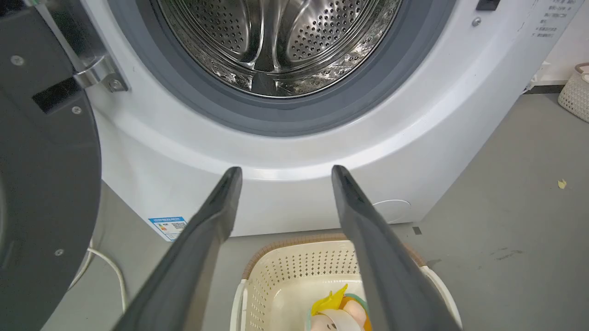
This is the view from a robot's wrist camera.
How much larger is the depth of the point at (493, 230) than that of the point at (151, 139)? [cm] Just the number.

23.0

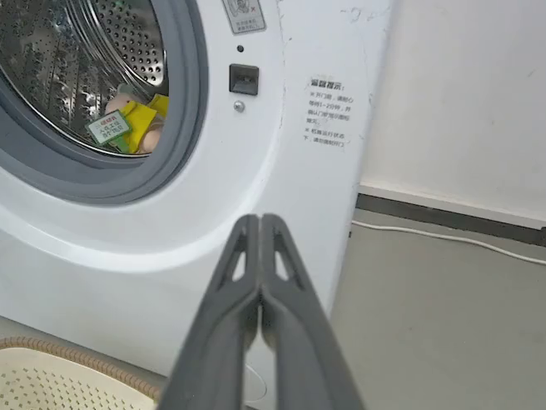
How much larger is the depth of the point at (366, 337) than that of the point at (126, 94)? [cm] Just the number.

13.2

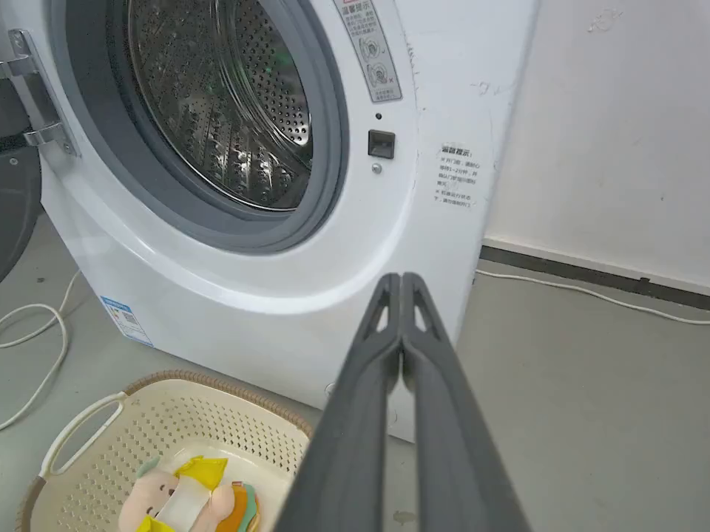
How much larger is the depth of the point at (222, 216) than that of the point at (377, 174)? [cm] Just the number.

18.3

